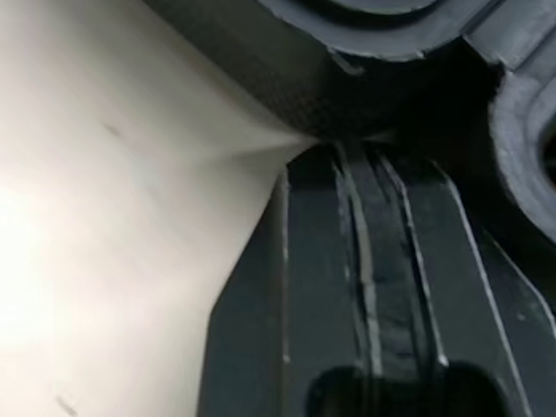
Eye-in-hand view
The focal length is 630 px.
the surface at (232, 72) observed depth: 101 millimeters
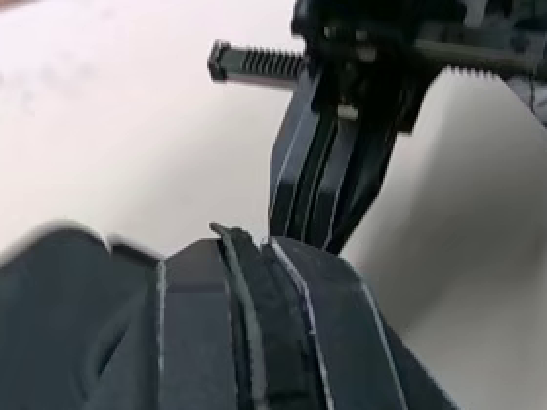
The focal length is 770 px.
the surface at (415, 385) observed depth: 65 millimeters
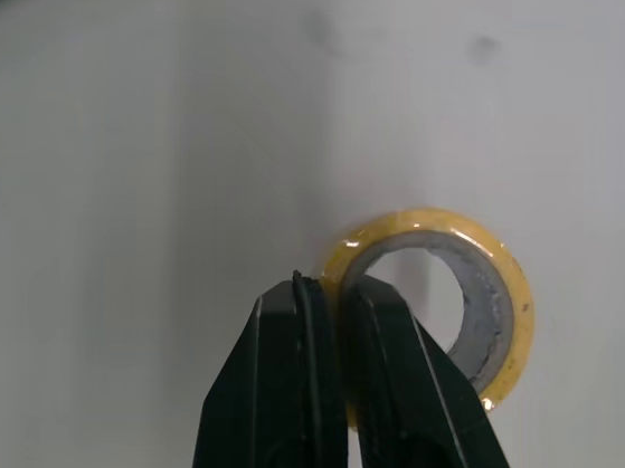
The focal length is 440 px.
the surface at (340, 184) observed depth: 125 millimeters
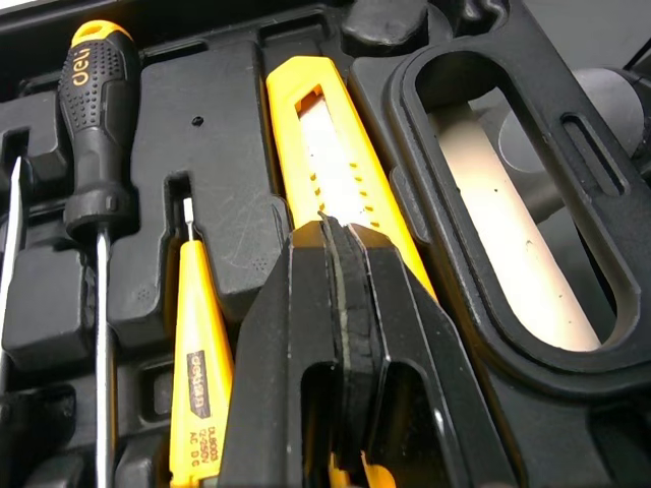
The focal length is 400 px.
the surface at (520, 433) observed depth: 81 millimeters
